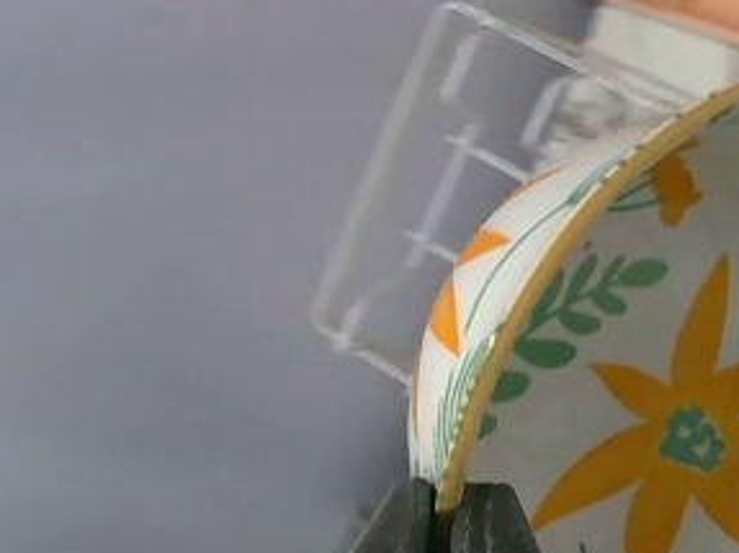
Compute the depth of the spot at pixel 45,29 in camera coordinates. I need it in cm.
~58.7 centimetres
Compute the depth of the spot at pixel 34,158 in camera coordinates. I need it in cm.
~61.0 centimetres
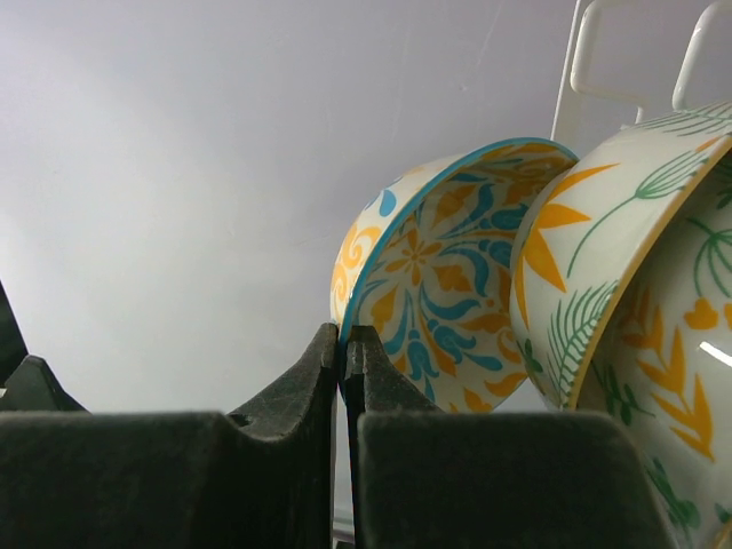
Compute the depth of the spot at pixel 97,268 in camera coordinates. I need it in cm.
~59.2 centimetres
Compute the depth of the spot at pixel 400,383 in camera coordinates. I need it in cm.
~9.4 centimetres
